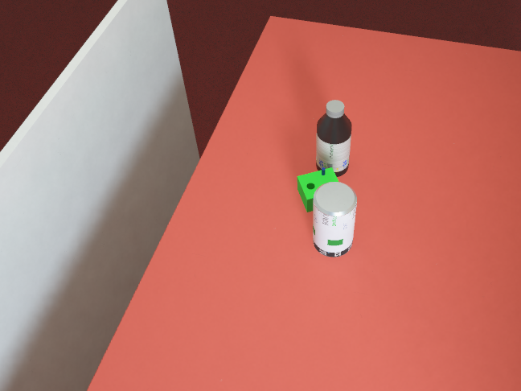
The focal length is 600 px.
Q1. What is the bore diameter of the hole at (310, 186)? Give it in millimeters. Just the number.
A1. 14

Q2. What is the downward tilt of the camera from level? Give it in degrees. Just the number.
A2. 52

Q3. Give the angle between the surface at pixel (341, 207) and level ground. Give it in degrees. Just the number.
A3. 1

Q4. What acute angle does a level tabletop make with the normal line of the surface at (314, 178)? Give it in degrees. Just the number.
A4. 90

